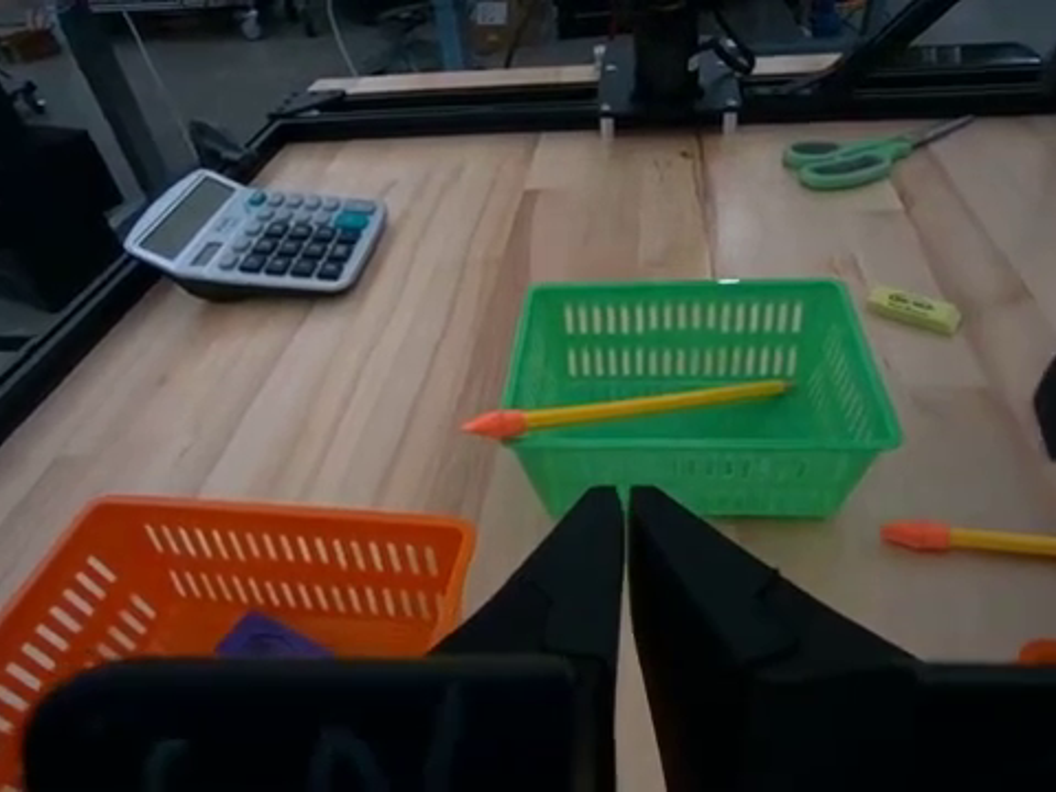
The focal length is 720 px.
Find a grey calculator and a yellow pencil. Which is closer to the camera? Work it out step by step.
Grey calculator: pixel (243, 240), depth ≈ 48.6 cm
Yellow pencil: pixel (502, 425), depth ≈ 27.5 cm
Depths: 27.5 < 48.6
Closer: yellow pencil
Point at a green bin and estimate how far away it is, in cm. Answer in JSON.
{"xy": [766, 458], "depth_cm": 27.2}
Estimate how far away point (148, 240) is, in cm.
46.0
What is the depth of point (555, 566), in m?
0.08
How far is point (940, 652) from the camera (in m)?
0.26
